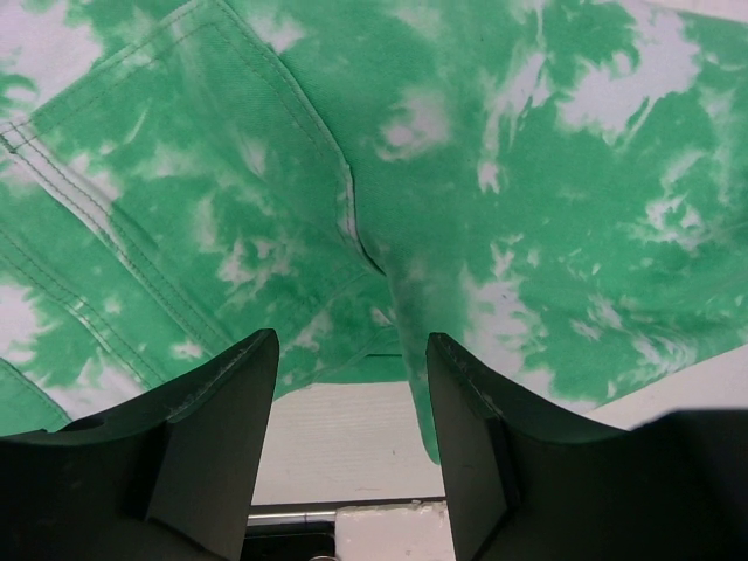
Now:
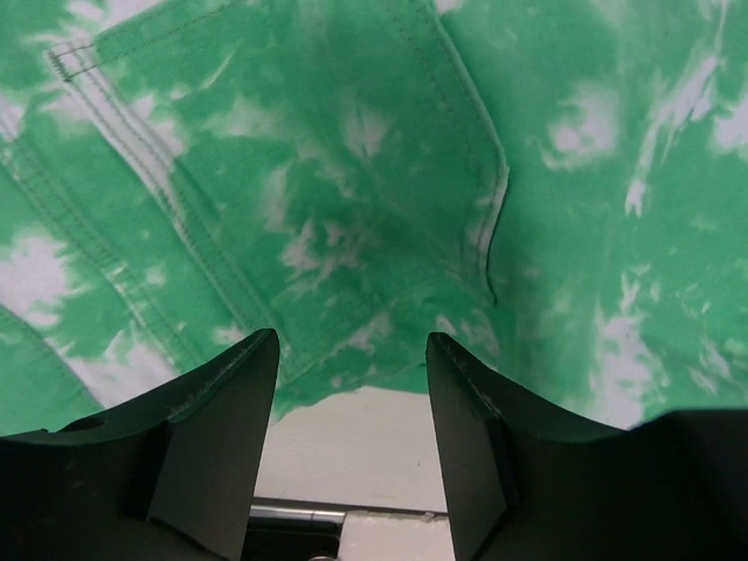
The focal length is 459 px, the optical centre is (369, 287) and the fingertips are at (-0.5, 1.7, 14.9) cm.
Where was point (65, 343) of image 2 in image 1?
[42, 375]
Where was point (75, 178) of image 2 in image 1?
[30, 231]
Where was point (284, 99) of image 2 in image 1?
[198, 140]
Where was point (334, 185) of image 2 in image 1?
[255, 205]
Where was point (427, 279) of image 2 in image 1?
[353, 276]
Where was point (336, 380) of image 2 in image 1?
[287, 378]
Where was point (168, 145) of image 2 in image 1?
[105, 192]
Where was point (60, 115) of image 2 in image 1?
[10, 181]
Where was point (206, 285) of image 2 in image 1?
[156, 307]
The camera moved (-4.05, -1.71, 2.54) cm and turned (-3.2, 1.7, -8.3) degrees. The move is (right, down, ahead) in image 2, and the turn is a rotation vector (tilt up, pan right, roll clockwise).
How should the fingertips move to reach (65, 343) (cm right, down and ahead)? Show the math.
Match in image 1: (42, 375)
Lens distortion: small
With the camera's turn undone = (42, 375) rotated by (3.2, -1.7, 8.3) degrees = (16, 301)
Parallax in x = 16 - 65 = -49 px
Pixels from centre = 16 - 369 = -353 px
Depth = (focal length * move right - pixels from centre * move ahead) / parallax = (459 * (-4.05) - (-353) * 2.54) / (-49) = (-1858.95 - (-896.62)) / (-49) = -962.33 / (-49) = 19.6 cm
Right of the camera ≈ -13.2 cm
Down from the camera ≈ 2.4 cm
Offset = (right, down, depth) - fingertips = (-13.2, 2.4, 19.6) - (-0.5, 1.7, 14.9) = (-12.7, 0.7, 4.7) cm
Between the fingers? no
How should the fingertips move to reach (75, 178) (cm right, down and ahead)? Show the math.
Match in image 1: (30, 231)
Lens distortion: small
With the camera's turn undone = (30, 231) rotated by (3.2, -1.7, 8.3) degrees = (18, 152)
Parallax in x = 18 - 75 = -57 px
Pixels from centre = 18 - 369 = -351 px
Depth = (focal length * move right - pixels from centre * move ahead) / parallax = (459 * (-4.05) - (-351) * 2.54) / (-57) = (-1858.95 - (-891.54)) / (-57) = -967.41 / (-57) = 17.0 cm
Right of the camera ≈ -11.1 cm
Down from the camera ≈ -4.1 cm
Offset = (right, down, depth) - fingertips = (-11.1, -4.1, 17.0) - (-0.5, 1.7, 14.9) = (-10.6, -5.8, 2.1) cm
Between the fingers? no
